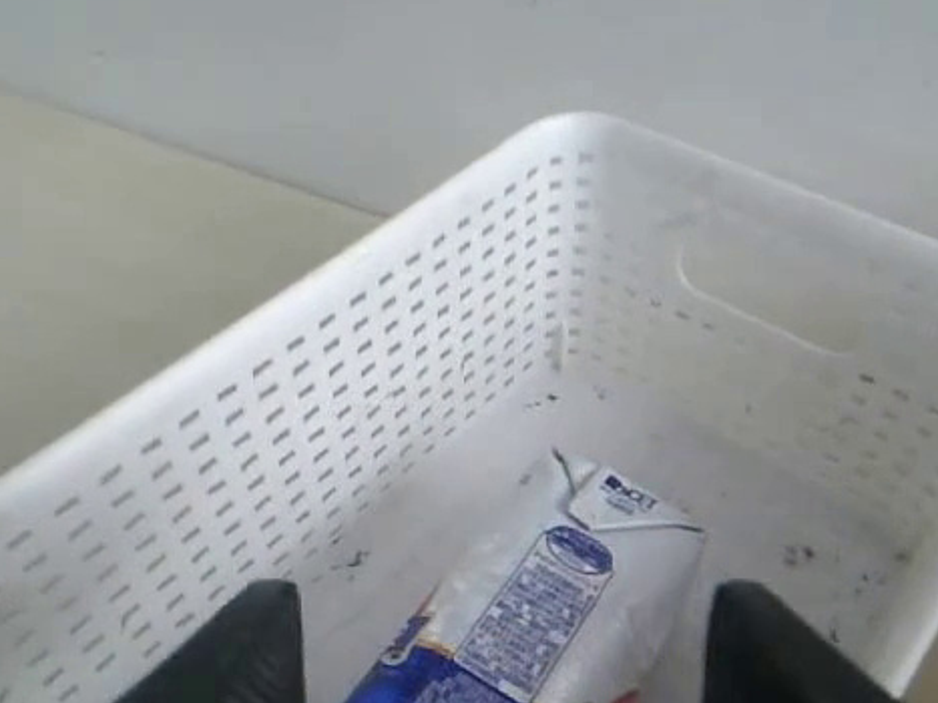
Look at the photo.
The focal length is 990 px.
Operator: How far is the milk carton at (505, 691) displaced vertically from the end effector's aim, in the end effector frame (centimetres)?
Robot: down by 5.2 cm
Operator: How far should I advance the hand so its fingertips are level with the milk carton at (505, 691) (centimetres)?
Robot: about 5.9 cm
